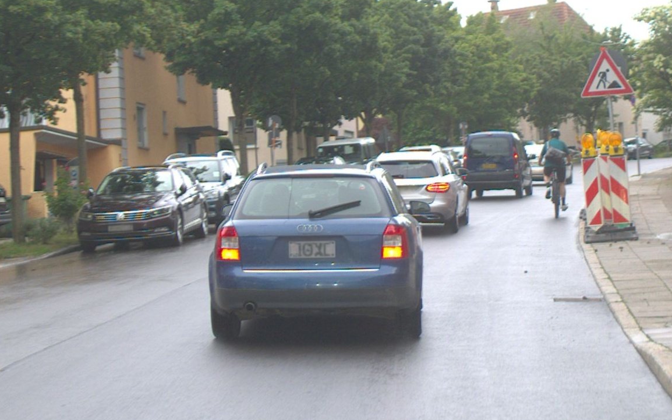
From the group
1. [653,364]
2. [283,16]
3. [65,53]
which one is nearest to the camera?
[653,364]

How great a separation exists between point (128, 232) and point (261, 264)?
20.2 metres

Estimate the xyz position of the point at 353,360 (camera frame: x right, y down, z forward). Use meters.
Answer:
(0.13, 1.08, 14.42)

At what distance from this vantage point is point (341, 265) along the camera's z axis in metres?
15.1

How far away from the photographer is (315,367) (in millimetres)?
13758

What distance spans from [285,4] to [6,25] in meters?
23.3

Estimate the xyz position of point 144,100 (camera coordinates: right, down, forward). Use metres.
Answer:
(-5.64, -3.19, 58.52)

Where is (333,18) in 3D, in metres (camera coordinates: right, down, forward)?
(-0.05, -5.49, 57.53)

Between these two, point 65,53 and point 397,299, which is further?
point 65,53

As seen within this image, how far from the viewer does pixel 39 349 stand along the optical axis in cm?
1557

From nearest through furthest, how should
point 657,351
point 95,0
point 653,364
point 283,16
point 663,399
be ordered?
point 663,399, point 653,364, point 657,351, point 95,0, point 283,16

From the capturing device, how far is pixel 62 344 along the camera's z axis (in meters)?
16.0

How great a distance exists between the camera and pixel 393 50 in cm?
7085

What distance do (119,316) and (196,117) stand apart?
47.1 meters

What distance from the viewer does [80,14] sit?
116 feet

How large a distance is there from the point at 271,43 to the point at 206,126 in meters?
9.92

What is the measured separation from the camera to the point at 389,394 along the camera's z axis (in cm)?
1230

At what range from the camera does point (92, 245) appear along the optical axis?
1394 inches

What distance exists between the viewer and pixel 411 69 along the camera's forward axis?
71493 mm

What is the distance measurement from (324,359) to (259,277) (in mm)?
843

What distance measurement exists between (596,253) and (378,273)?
1155cm

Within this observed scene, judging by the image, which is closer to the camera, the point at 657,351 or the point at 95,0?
the point at 657,351

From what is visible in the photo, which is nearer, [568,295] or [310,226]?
[310,226]
